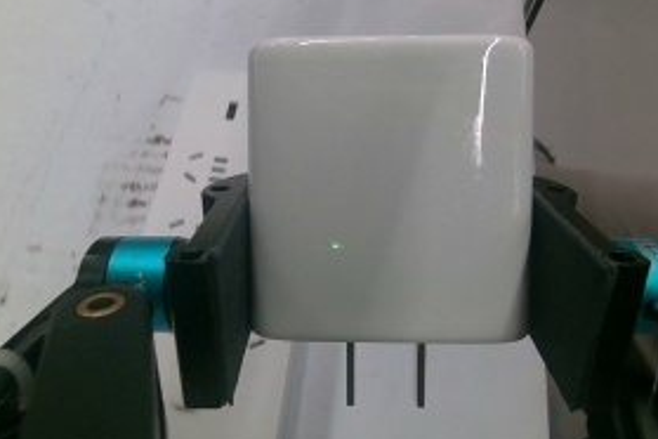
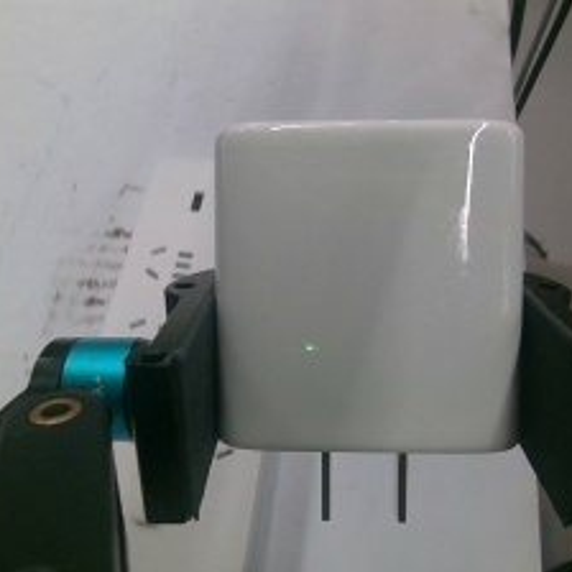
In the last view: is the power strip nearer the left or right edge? left
